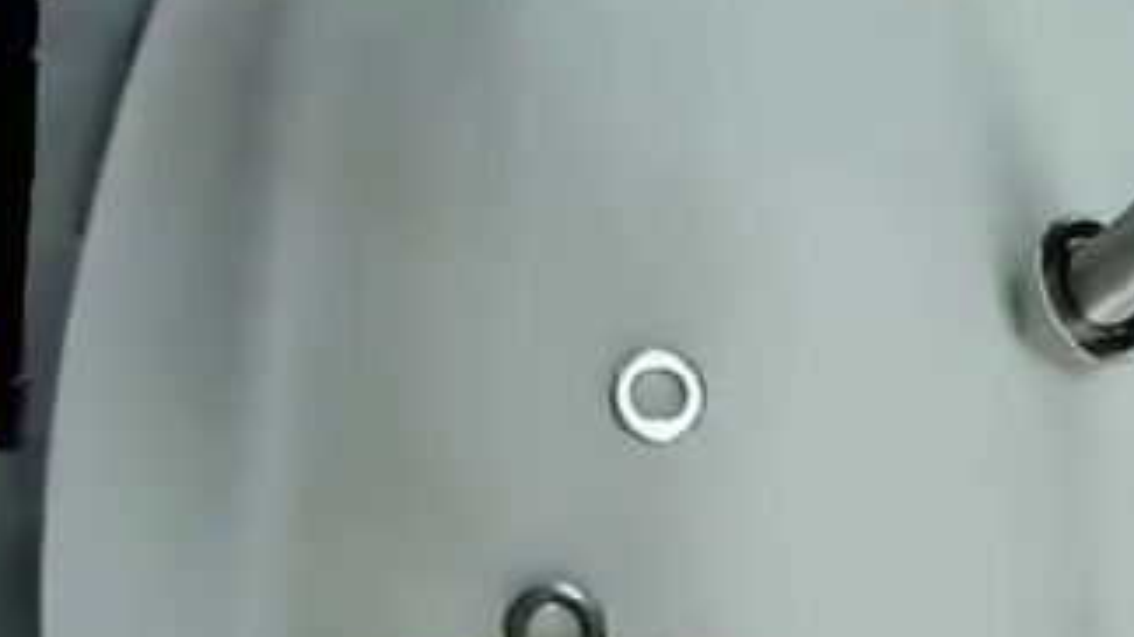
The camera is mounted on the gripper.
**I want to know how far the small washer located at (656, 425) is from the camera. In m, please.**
Approx. 0.147 m.

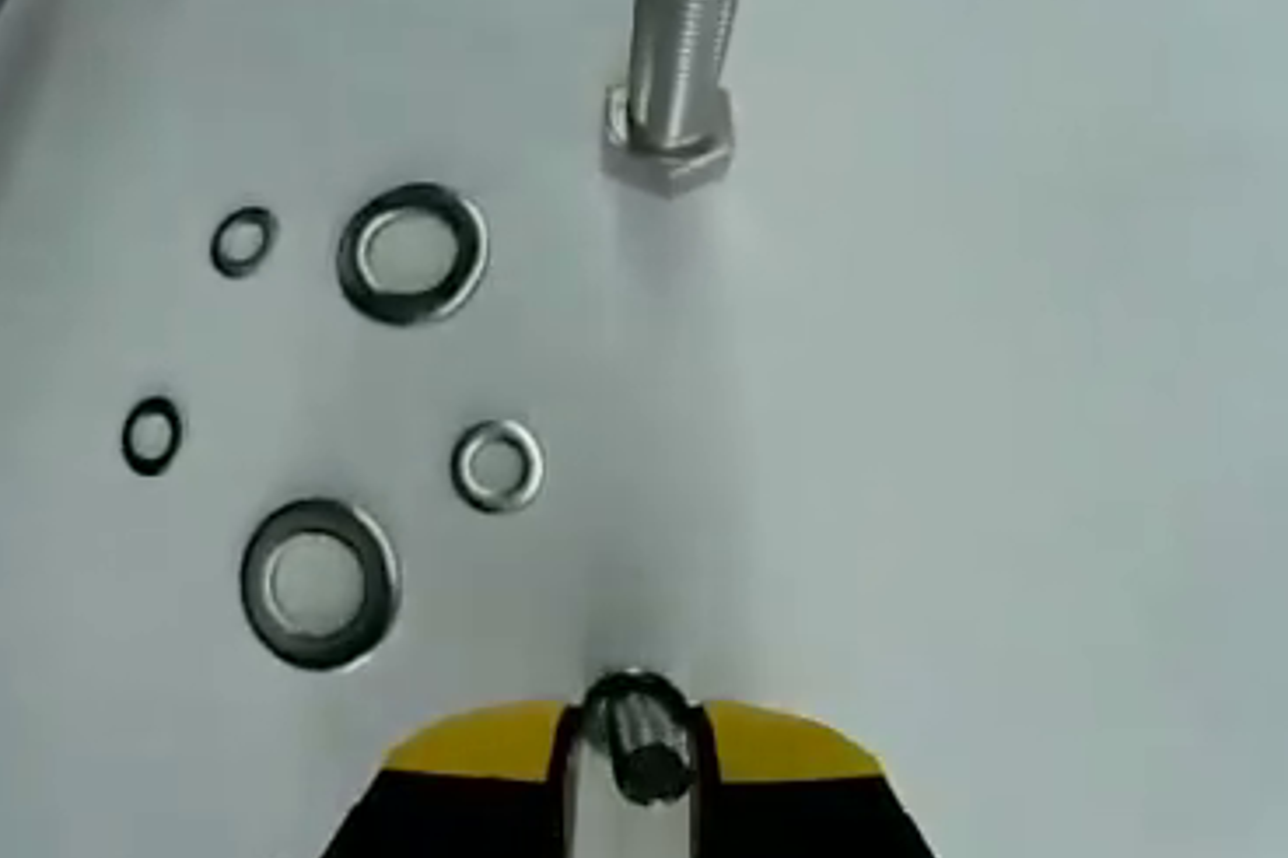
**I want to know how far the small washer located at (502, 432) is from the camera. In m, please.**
Approx. 0.152 m.

